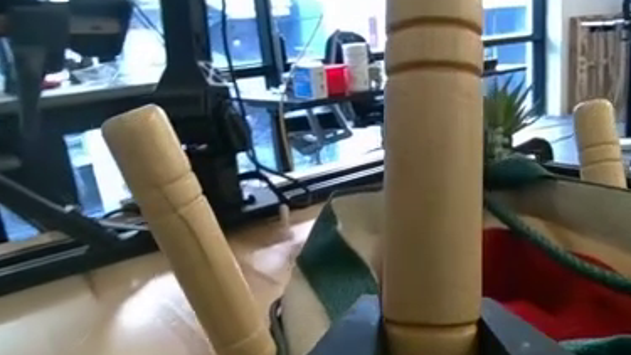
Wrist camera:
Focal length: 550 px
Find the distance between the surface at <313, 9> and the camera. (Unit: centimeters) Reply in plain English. From the viewpoint of this photo, the surface at <313, 9> is 448.7 centimeters away.
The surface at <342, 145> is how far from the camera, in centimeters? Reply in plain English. The depth of the surface at <342, 145> is 370.4 centimeters.
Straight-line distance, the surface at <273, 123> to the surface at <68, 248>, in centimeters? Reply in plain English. Taking depth into account, the surface at <273, 123> and the surface at <68, 248> are 235.9 centimeters apart.
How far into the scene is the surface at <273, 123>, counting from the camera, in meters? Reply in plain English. The surface at <273, 123> has a depth from the camera of 2.935 meters.
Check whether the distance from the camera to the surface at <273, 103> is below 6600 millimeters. Yes
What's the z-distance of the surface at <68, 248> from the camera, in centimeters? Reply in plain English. Looking through the camera, the surface at <68, 248> is about 60.3 centimeters away.
